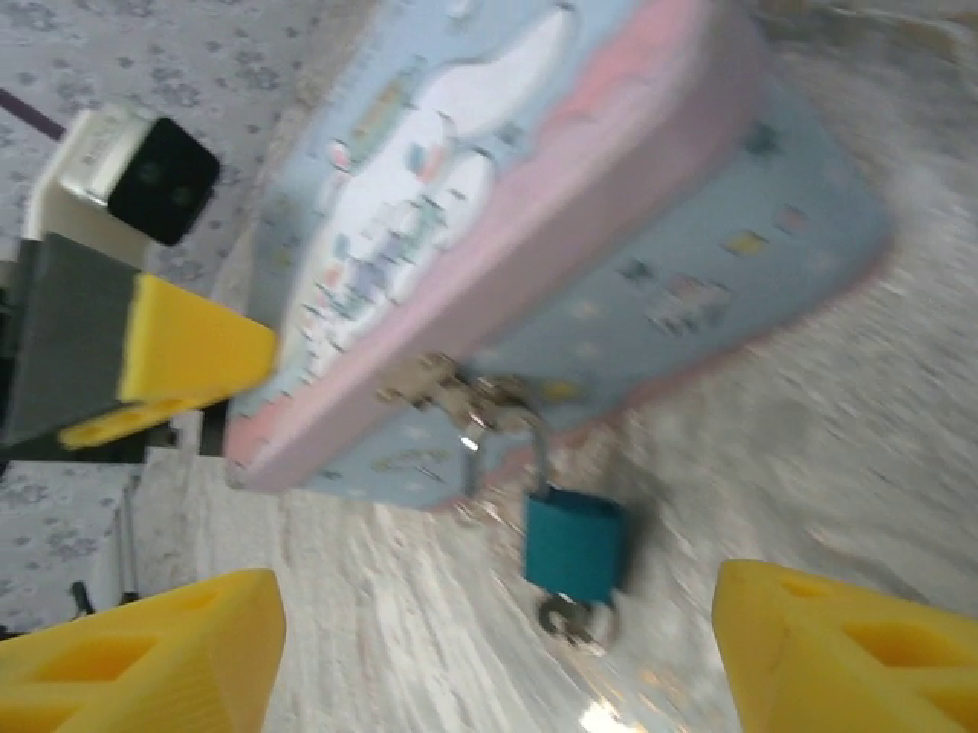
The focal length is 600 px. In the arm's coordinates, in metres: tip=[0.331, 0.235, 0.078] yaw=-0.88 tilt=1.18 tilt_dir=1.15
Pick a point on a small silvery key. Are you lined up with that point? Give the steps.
Small silvery key: pixel (578, 619)
Spot straight below the gripper: (709, 622)
Offset right in the image ≈ -0.035 m
Offset up in the image ≈ 0.004 m
Image right, in the arm's axes = (cos(yaw), sin(yaw)) = (cos(-0.88), sin(-0.88)) = (0.637, -0.771)
Image up, in the arm's axes = (-sin(yaw), cos(yaw)) = (0.771, 0.637)
Move = offset right * image right + offset up * image up = -0.035 * (0.637, -0.771) + 0.004 * (0.771, 0.637) = (-0.019, 0.030) m
Target = tip + move = (0.331, 0.235) + (-0.019, 0.030) = (0.312, 0.265) m
Distance to move = sqrt((-0.019)^2 + 0.030^2) = 0.036 m
Lined up (within 0.02 m)? 0.036 >= 0.02, so no
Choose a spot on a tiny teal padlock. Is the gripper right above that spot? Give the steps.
Tiny teal padlock: pixel (573, 542)
Spot straight below the gripper: (709, 622)
Offset right in the image ≈ -0.022 m
Offset up in the image ≈ 0.019 m
Image right, in the arm's axes = (cos(yaw), sin(yaw)) = (cos(-0.88), sin(-0.88)) = (0.637, -0.771)
Image up, in the arm's axes = (-sin(yaw), cos(yaw)) = (0.771, 0.637)
Move = offset right * image right + offset up * image up = -0.022 * (0.637, -0.771) + 0.019 * (0.771, 0.637) = (0.001, 0.029) m
Target = tip + move = (0.331, 0.235) + (0.001, 0.029) = (0.332, 0.264) m
Distance to move = sqrt(0.001^2 + 0.029^2) = 0.029 m
Lined up (within 0.02 m)? 0.029 >= 0.02, so no
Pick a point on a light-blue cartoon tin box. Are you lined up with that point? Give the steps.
Light-blue cartoon tin box: pixel (612, 199)
Spot straight below the gripper: (709, 622)
Offset right in the image ≈ 0.035 m (measured in the arm's xy plane; from this camera angle, the point appears left of the landing spot)
Offset up in the image ≈ 0.054 m
Image right, in the arm's axes = (cos(yaw), sin(yaw)) = (cos(-0.88), sin(-0.88)) = (0.637, -0.771)
Image up, in the arm's axes = (-sin(yaw), cos(yaw)) = (0.771, 0.637)
Move = offset right * image right + offset up * image up = 0.035 * (0.637, -0.771) + 0.054 * (0.771, 0.637) = (0.064, 0.007) m
Target = tip + move = (0.331, 0.235) + (0.064, 0.007) = (0.395, 0.242) m
Distance to move = sqrt(0.064^2 + 0.007^2) = 0.064 m
Lined up (within 0.02 m)? 0.064 >= 0.02, so no
